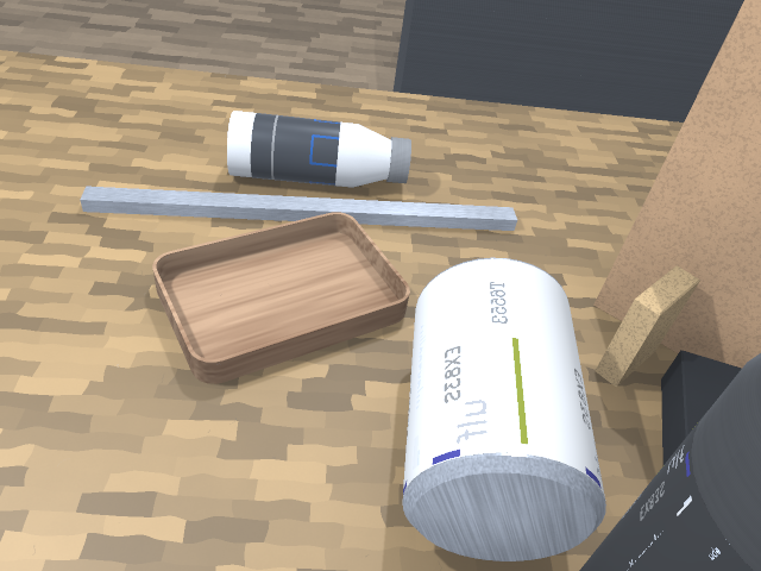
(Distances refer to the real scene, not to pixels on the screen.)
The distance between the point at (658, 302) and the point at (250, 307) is 8.2 inches.
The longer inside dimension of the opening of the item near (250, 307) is 4.6 inches.
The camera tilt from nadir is 47°.
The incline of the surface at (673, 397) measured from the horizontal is 90°.
